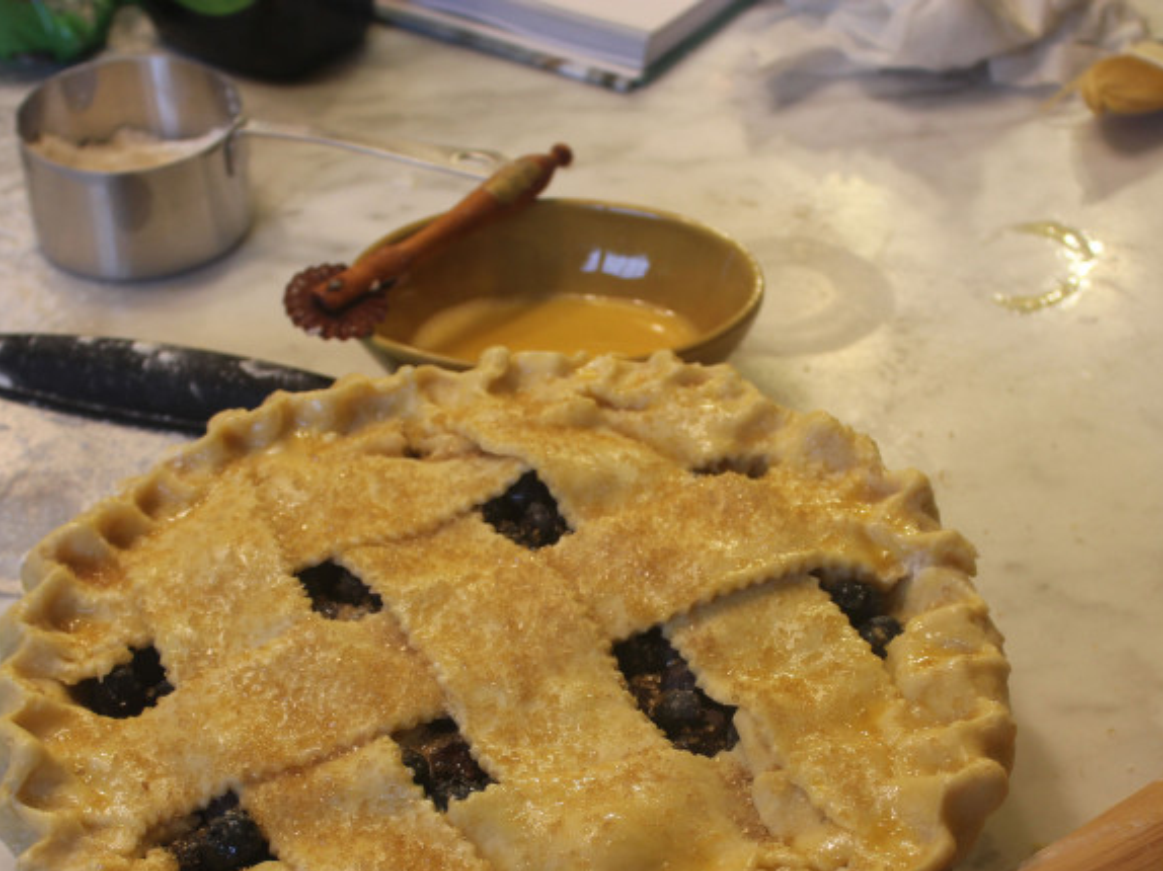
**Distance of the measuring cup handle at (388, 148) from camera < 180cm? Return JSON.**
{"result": true}

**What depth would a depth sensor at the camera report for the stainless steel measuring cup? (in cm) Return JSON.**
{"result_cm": 72.9}

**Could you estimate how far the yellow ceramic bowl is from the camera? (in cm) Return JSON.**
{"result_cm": 71.6}

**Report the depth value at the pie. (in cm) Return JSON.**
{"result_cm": 52.5}

